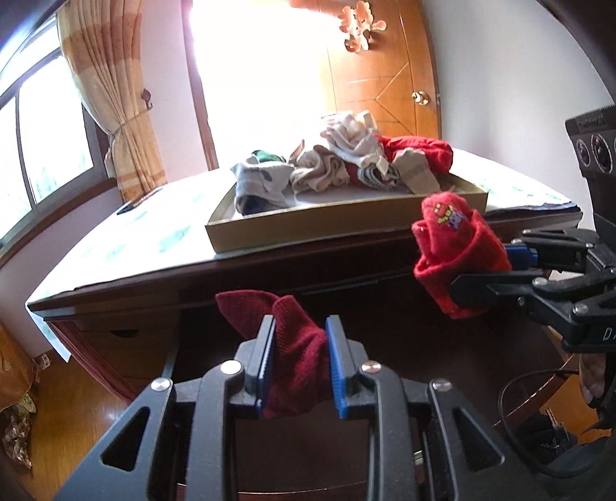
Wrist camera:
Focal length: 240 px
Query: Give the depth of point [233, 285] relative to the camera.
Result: 9.2 in
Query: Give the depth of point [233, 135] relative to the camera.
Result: 48.7 in
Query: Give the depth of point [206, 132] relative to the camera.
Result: 42.8 in
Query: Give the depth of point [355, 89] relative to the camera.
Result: 40.9 in
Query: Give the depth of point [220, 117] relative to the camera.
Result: 44.8 in
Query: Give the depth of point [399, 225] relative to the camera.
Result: 9.0 in
